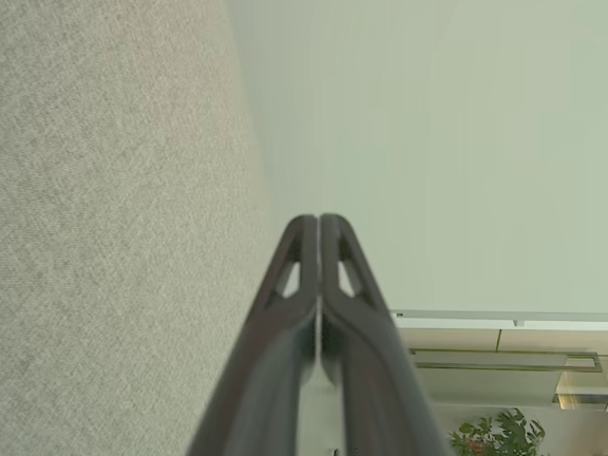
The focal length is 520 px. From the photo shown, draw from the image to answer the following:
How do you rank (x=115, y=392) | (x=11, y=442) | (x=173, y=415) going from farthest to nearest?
1. (x=173, y=415)
2. (x=115, y=392)
3. (x=11, y=442)

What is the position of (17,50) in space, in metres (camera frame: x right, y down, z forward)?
(-0.086, -0.054, 0.151)

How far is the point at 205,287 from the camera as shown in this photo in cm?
29.3

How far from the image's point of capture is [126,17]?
0.206 meters

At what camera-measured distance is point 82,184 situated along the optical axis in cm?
18.3

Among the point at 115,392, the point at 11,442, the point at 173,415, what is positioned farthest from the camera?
the point at 173,415

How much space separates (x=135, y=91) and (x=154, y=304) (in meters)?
0.095

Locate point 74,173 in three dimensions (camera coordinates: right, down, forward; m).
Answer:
(-0.080, -0.019, 0.179)

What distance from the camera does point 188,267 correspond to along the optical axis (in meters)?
0.270

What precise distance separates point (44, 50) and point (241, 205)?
0.680ft

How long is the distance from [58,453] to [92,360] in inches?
1.31

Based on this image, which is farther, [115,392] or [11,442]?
[115,392]

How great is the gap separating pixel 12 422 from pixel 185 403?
0.379 feet

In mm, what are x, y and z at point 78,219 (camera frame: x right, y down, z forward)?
(-80, -3, 182)

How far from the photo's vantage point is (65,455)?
0.187 m

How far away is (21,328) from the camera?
0.162m

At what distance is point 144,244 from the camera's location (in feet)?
0.743

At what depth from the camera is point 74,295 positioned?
0.601ft

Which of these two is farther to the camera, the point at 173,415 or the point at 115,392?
the point at 173,415

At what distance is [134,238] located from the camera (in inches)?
8.58

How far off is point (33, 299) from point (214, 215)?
0.487 feet
